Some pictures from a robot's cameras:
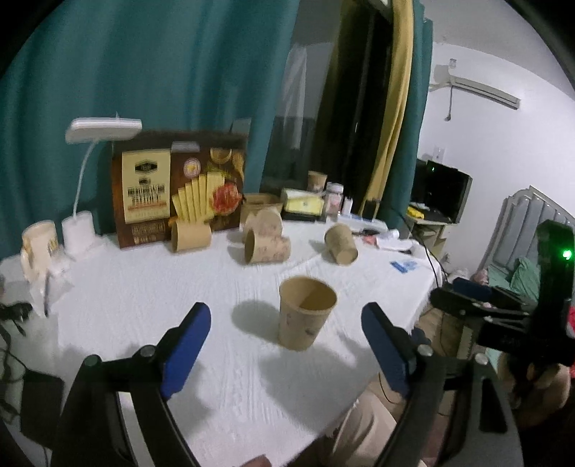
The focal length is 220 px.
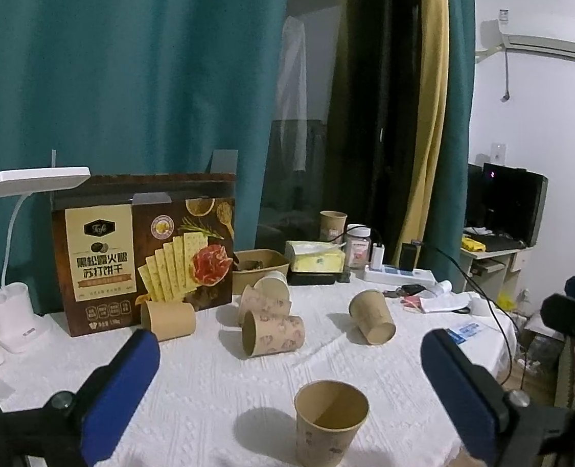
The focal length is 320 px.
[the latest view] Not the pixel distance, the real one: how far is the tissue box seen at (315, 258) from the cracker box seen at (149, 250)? About 37.3 centimetres.
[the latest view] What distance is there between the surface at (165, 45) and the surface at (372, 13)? About 115.5 centimetres.
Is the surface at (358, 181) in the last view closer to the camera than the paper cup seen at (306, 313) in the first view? No.
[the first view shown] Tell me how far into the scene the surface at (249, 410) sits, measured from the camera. About 18.9 centimetres.
